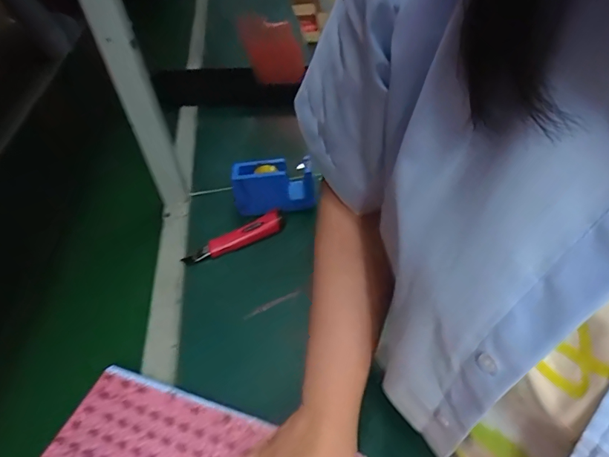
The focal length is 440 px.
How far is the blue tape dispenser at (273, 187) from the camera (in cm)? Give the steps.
Edges: (232, 190), (314, 181)
Physical span ≈ 13.7 cm
Span in the image = √((314 - 232)² + (190 - 181)²) = 82 px
Depth = focal length × physical span / span in the image = 440 × 13.7 / 82 = 73.5 cm
